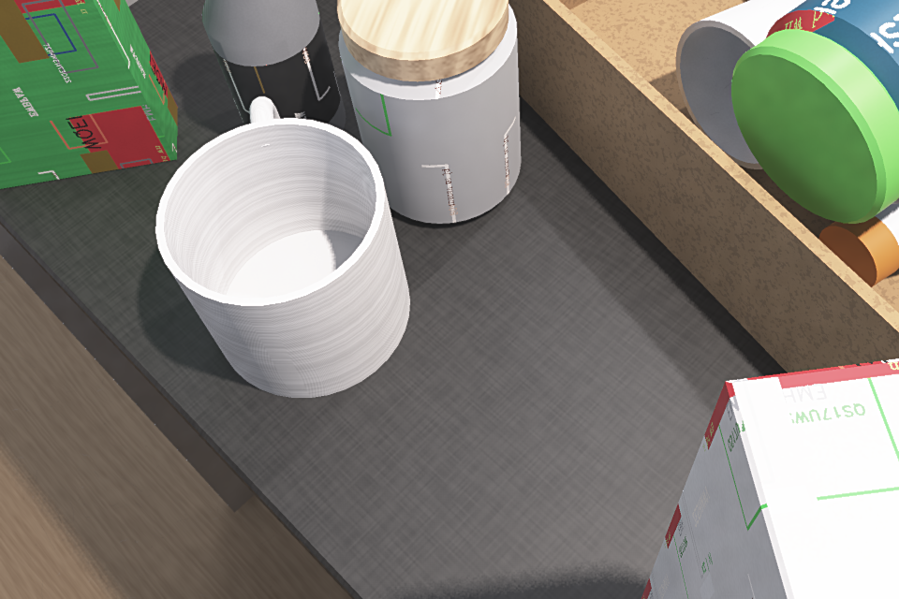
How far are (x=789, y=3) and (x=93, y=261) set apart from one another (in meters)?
0.333

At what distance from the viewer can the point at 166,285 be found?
1.402ft

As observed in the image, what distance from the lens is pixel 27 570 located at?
3.688ft

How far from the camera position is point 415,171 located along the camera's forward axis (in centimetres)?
39.4

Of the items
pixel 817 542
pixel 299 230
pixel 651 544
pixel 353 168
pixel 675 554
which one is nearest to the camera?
pixel 817 542

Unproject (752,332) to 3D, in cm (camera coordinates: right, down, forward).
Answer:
(12.7, 1.4, 38.6)

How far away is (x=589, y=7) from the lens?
0.492 m

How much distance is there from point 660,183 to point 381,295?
127 millimetres

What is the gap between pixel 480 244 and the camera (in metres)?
0.424

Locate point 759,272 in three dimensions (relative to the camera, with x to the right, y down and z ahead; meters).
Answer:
(0.120, -0.010, 0.357)

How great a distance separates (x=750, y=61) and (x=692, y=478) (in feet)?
0.651

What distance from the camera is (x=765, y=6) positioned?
1.275 ft

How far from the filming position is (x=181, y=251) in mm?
364

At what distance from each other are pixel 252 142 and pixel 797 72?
0.207 meters

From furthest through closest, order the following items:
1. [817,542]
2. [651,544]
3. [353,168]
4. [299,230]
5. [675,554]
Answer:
[299,230] → [353,168] → [651,544] → [675,554] → [817,542]

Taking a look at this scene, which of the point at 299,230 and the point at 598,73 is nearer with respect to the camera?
the point at 598,73

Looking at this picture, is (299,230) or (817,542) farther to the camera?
(299,230)

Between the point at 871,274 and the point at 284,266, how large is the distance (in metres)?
0.249

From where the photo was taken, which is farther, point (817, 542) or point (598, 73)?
point (598, 73)

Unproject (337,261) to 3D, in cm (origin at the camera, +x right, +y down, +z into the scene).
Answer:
(-5.1, -1.7, 42.1)

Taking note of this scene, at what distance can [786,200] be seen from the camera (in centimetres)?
41.8

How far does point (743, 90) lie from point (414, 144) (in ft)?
0.424

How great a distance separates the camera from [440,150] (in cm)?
38.0
